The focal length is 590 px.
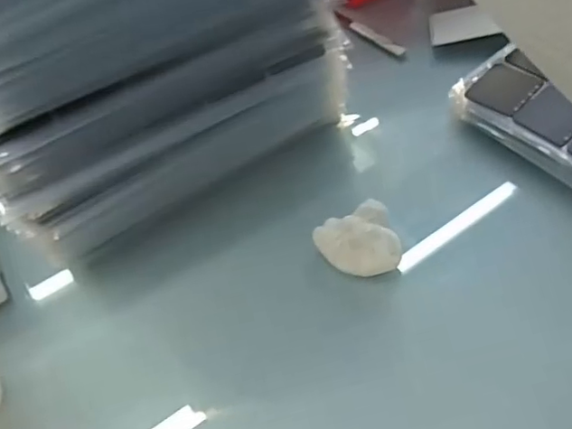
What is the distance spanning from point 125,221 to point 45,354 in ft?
0.47

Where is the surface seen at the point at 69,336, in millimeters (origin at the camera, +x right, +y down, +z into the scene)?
(-184, 107, 529)

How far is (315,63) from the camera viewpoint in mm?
479

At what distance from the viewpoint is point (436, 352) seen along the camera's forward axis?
0.57 metres

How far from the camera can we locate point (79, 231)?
0.46 meters

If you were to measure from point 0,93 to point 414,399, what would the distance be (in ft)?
1.45

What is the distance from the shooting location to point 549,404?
506 mm

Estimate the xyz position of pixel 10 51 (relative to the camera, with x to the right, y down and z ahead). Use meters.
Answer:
(-0.165, -0.098, 0.385)

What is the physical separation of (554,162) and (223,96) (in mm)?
268

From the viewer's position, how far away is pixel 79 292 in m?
0.52

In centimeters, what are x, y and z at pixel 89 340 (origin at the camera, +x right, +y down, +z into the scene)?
(-17.1, 11.4, 54.3)

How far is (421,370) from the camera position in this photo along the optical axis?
0.57 m

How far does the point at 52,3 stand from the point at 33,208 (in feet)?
0.45

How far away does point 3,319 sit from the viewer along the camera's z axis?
0.50 metres

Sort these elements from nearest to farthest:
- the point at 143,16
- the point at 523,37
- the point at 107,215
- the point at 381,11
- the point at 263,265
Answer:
the point at 523,37 → the point at 143,16 → the point at 107,215 → the point at 263,265 → the point at 381,11

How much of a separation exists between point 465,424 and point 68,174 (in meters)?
0.42

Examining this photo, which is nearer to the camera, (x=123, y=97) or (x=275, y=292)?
(x=123, y=97)

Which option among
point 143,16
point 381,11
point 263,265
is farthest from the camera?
point 381,11

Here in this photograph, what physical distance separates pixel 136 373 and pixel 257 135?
0.26m

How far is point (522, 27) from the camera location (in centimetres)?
26.4

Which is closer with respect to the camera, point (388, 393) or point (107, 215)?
point (107, 215)

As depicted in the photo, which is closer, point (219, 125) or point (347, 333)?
point (219, 125)

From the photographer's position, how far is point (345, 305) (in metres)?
0.59
